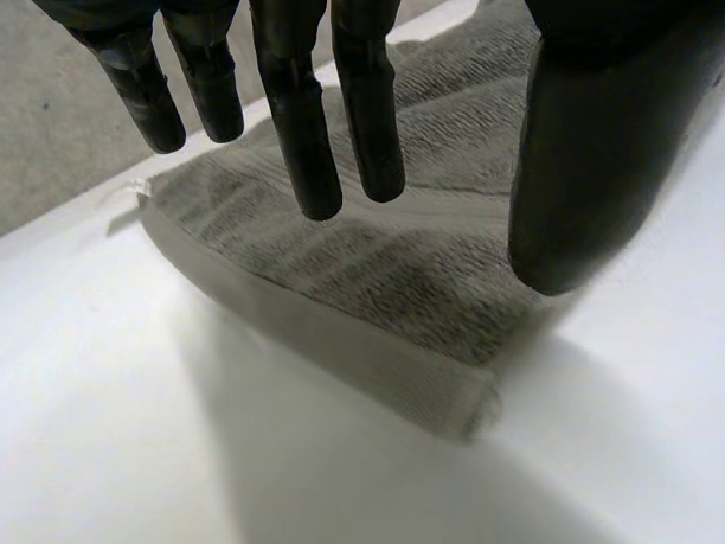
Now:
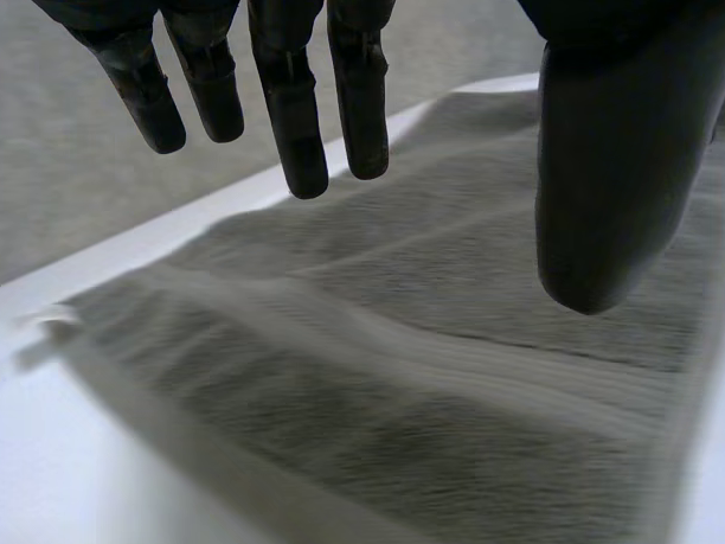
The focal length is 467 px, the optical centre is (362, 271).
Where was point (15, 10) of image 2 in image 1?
out of view
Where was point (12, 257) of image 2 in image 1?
[96, 162]
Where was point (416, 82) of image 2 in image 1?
out of view
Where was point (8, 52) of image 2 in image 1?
out of view
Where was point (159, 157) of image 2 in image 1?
hidden
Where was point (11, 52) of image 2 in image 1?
out of view
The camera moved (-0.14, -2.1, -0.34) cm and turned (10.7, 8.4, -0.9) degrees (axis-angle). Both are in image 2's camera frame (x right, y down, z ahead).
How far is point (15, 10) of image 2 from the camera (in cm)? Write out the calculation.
Same point in image 1: out of view, so can't triangulate
Estimated depth ≈ 49.6 cm
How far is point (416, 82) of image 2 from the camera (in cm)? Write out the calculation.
Same point in image 1: out of view, so can't triangulate
Estimated depth ≈ 87.5 cm
